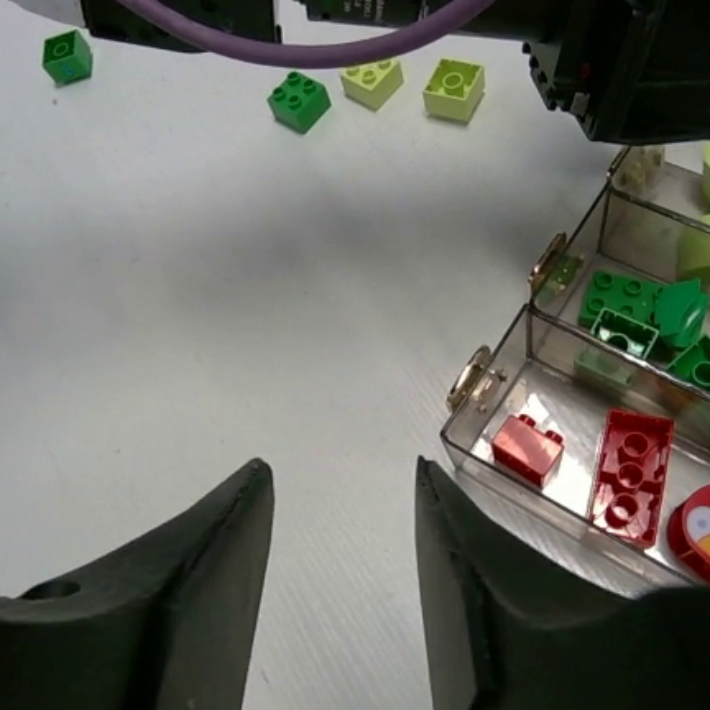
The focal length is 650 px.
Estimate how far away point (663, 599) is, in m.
0.03
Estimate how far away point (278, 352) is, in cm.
41.1
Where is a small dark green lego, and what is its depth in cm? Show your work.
Location: (298, 102)
Edges: (281, 121), (316, 82)
Apparent size = sqrt((316 - 281)**2 + (121 - 82)**2) = 52 px
Actual size ~ 3.7 cm
Distance = focal length * actual size / apparent size = 650 * 3.7 / 52 = 46.2 cm
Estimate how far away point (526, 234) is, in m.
0.40
